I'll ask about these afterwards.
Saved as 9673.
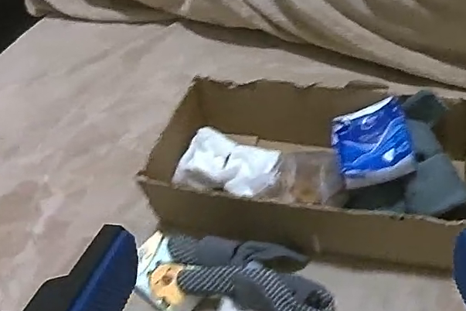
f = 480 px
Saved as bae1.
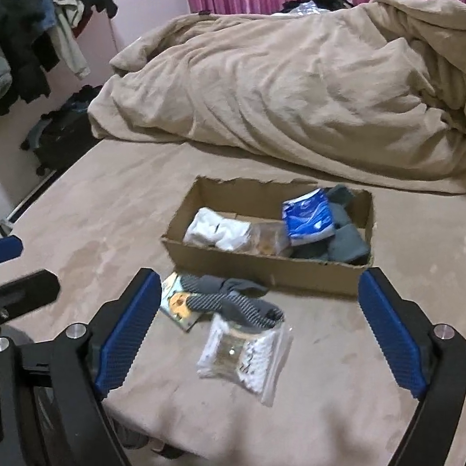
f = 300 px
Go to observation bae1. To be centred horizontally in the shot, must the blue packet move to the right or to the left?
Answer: left
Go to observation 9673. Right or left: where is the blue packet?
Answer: right
